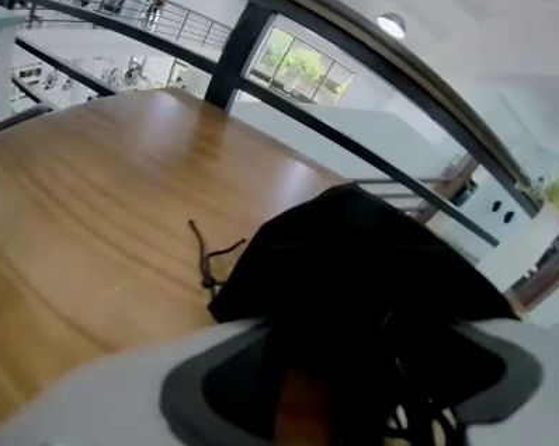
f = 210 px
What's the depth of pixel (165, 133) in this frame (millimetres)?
270
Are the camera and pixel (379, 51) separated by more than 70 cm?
Nope.
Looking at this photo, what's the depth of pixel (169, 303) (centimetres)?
13.8
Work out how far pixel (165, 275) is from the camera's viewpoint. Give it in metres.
0.151
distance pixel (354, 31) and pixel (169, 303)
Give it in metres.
0.509
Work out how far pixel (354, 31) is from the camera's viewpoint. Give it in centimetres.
31.2
